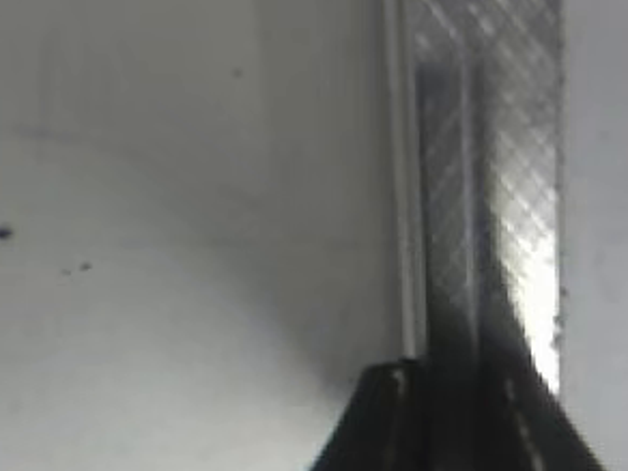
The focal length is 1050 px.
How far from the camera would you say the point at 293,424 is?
4.96 inches

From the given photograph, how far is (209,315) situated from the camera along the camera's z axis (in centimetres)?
11.9

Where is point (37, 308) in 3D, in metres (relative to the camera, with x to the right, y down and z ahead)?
(-0.029, 0.008, 0.117)

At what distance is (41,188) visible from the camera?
0.364 feet

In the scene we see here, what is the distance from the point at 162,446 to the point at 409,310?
1.27 inches

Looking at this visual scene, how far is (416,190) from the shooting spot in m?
0.111

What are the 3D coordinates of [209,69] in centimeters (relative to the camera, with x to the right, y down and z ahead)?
(-1.0, -1.7, 10.7)

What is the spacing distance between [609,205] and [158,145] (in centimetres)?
5.0

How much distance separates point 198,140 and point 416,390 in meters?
0.034

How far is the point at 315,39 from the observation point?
4.21 inches

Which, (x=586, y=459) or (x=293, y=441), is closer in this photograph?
(x=586, y=459)

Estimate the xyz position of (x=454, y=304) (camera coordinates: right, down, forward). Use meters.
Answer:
(0.015, 0.008, 0.116)

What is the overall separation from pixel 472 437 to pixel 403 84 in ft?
0.135

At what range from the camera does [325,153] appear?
11.2 cm

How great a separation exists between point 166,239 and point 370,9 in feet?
0.107

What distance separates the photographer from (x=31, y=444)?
0.406 feet

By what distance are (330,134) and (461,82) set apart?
0.015 m

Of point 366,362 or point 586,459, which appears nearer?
point 586,459

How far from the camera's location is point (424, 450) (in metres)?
0.114

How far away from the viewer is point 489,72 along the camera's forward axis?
107 mm
